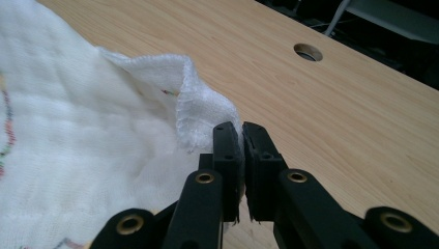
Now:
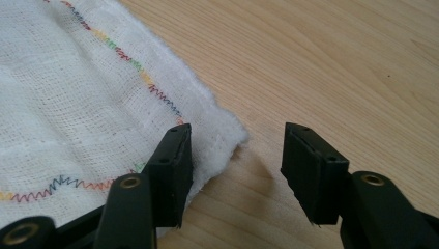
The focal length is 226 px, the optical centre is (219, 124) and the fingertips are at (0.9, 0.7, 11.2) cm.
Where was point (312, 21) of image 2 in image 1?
[335, 136]
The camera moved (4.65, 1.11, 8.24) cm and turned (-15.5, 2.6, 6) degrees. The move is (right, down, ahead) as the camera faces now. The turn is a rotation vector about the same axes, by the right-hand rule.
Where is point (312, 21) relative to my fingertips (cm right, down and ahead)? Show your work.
Match in image 1: (335, 136)
Lens distortion: small
With the camera's turn undone = (335, 136) rotated by (15.5, -2.6, -6) degrees = (323, 63)
Disparity in y = 63 - 21 = 42 px
Pixels from centre = 63 - 124 = -61 px
Depth = (focal length · move down - pixels from centre · move ahead) / disparity = (226 · 1.11 - (-61) · 8.24) / 42 = (250.86 - (-502.64)) / 42 = 753.5 / 42 = 17.9 cm
Right of the camera = (x - centre x) · depth / focal length = (312 - 219) · 17.9 / 226 = 7.4 cm
Down from the camera = (y - centre y) · depth / focal length = (21 - 124) · 17.9 / 226 = -8.2 cm
From the fingertips = (right, down, depth) - fingertips = (7.4, -8.2, 17.9) - (0.9, 0.7, 11.2) = (6.5, -8.9, 6.7) cm
Between the fingers? no
